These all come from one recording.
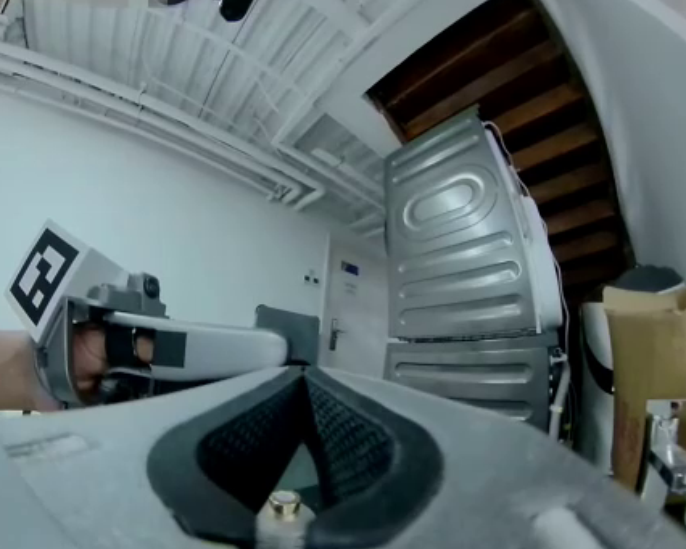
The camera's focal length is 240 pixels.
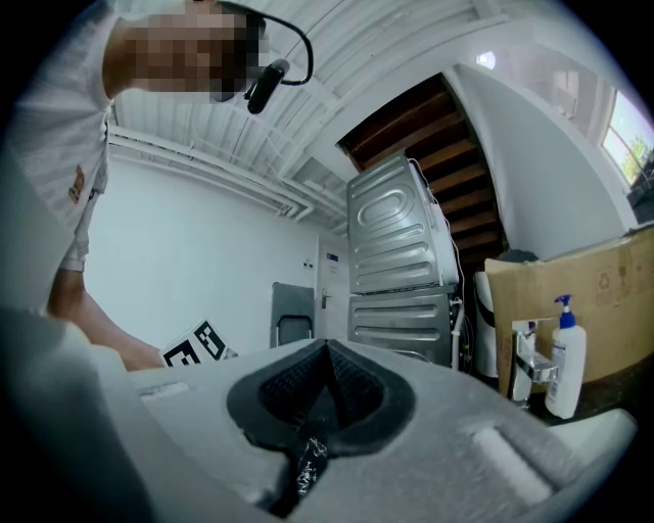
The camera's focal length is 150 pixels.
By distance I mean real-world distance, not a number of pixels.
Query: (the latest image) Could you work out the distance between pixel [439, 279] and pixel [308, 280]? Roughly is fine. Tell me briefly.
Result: I get 2.1 m.
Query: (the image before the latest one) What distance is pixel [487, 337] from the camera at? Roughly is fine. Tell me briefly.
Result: 0.6 m.
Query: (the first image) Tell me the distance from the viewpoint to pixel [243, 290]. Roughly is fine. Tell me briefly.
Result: Somewhere near 2.0 m.
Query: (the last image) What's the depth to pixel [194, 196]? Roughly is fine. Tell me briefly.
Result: The camera is 1.5 m from pixel [194, 196].
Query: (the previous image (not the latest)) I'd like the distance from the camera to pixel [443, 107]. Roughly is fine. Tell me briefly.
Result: Roughly 1.4 m from the viewpoint.
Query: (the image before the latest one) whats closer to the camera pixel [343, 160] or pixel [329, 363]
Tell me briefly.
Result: Pretty sure it's pixel [343, 160].
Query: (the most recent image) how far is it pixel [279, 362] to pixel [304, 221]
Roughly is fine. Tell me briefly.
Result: Looks like 2.8 m.
